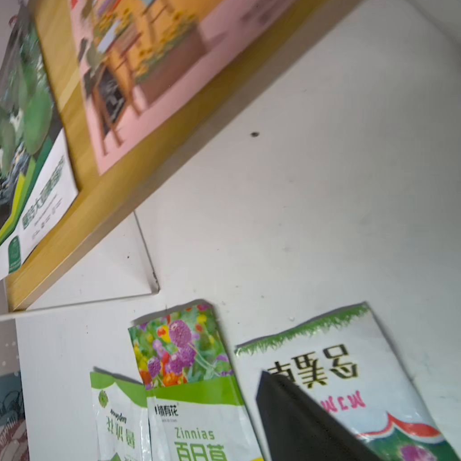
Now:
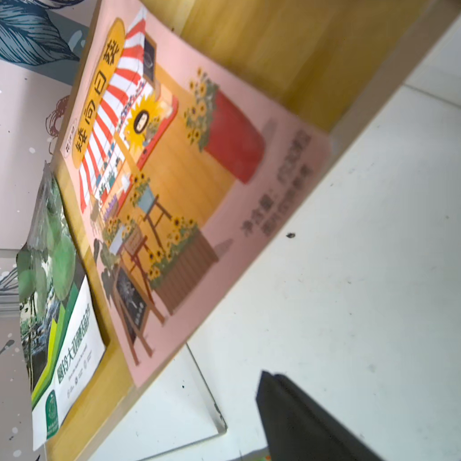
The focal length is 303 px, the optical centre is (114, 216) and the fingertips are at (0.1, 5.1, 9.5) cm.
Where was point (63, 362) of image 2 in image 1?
[29, 211]
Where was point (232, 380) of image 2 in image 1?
[172, 252]
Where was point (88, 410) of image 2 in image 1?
[53, 248]
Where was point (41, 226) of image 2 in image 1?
[12, 78]
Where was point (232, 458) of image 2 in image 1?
[159, 310]
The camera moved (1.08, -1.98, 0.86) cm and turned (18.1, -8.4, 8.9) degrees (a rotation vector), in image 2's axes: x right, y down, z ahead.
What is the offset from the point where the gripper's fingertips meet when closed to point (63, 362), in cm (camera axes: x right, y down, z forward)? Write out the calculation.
In image 1: (29, 211)
Lens distortion: small, but non-square pixels can throw off triangulation
Estimated depth ≈ 20.1 cm
Right of the camera ≈ -3.4 cm
Down from the camera ≈ 9.0 cm
From the fingertips = (right, down, depth) − fingertips = (-3.4, 9.0, 20.1) − (0.1, 5.1, 9.5) = (-3.5, 3.9, 10.6) cm
Would the fingertips close on that exact spot? no
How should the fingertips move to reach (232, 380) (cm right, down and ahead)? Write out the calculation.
In image 1: (172, 252)
Lens distortion: small, but non-square pixels can throw off triangulation
Estimated depth ≈ 27.6 cm
Right of the camera ≈ 10.8 cm
Down from the camera ≈ 13.9 cm
From the fingertips = (right, down, depth) − fingertips = (10.8, 13.9, 27.6) − (0.1, 5.1, 9.5) = (10.7, 8.8, 18.1) cm
Would the fingertips close on that exact spot? no
